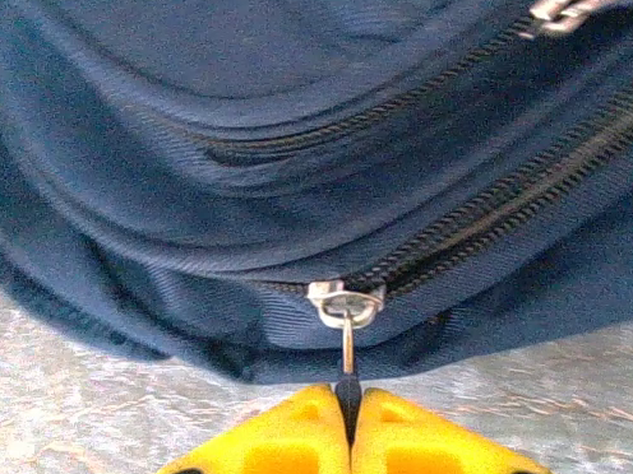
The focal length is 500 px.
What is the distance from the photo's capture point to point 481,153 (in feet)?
0.39

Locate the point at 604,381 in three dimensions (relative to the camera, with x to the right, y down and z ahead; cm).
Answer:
(8.9, 4.5, 14.7)

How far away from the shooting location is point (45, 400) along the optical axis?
262 millimetres

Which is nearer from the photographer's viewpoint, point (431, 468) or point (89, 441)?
point (431, 468)

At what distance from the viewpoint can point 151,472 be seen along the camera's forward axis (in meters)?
0.22

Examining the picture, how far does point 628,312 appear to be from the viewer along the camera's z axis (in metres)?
0.14

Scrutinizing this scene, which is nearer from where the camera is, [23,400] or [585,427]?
[585,427]

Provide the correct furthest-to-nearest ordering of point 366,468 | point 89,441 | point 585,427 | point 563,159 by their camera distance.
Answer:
point 89,441, point 585,427, point 563,159, point 366,468

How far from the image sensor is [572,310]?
0.15m

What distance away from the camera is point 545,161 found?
0.391 feet

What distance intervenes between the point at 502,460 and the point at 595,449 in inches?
4.12

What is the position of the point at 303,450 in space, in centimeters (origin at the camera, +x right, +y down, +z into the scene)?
(-0.2, 3.1, 7.2)

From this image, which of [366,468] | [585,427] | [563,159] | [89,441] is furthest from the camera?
[89,441]

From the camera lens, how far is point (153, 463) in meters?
0.22

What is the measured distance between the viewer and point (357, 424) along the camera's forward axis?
77 mm

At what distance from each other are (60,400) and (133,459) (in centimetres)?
5.7

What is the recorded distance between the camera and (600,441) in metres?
0.14

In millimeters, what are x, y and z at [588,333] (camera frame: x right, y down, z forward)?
(86, 30, 151)

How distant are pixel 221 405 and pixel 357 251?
0.400ft

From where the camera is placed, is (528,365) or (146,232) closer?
(146,232)

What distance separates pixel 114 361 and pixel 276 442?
0.645 ft

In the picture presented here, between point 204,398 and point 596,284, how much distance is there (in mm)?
159

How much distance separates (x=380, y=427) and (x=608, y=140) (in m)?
0.09
